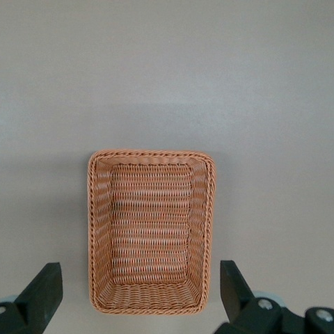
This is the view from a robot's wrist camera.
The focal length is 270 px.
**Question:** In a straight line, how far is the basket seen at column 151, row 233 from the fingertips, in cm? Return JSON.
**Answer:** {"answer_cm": 43.1}

